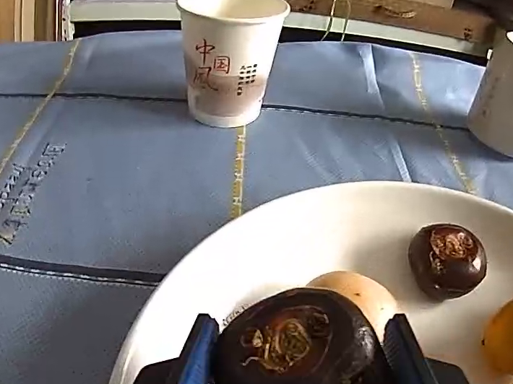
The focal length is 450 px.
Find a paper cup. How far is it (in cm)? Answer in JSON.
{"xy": [232, 29], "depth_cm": 24.4}
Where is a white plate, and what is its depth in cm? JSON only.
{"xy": [288, 240], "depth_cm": 19.6}
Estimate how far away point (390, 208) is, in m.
0.220
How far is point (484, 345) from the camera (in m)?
0.184
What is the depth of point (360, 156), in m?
0.300
